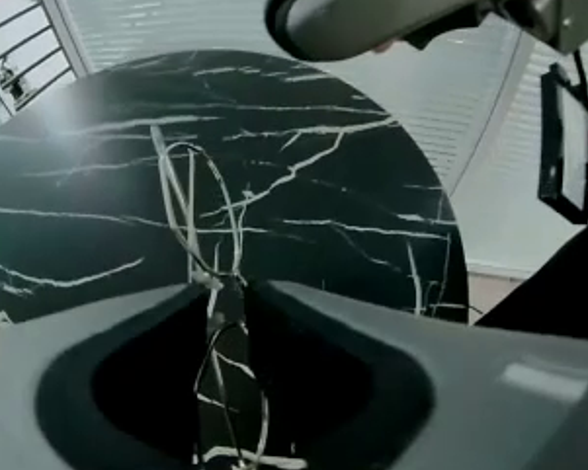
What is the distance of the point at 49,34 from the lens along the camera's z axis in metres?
1.290

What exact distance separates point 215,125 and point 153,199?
0.144 metres

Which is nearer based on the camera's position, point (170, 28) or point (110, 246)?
point (110, 246)

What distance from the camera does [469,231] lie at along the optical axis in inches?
34.82

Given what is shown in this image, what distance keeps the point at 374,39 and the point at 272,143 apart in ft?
0.993

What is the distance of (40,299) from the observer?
0.246 metres

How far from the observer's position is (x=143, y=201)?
31.4 cm

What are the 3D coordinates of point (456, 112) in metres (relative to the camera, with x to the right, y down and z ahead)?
(0.353, -0.235, 0.569)

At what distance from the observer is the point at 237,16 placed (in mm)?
480

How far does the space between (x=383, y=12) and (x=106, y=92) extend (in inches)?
22.32

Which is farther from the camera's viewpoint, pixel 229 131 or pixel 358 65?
pixel 358 65

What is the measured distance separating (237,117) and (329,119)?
0.428ft

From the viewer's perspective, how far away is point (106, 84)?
45.0cm

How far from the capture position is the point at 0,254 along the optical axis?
26.4cm

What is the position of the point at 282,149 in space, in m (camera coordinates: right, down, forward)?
(-0.013, -0.106, 0.358)

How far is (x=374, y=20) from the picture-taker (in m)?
0.065

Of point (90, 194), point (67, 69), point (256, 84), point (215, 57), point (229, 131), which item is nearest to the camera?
point (90, 194)

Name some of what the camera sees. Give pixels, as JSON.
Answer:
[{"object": "thin wire-framed glasses", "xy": [219, 334]}]
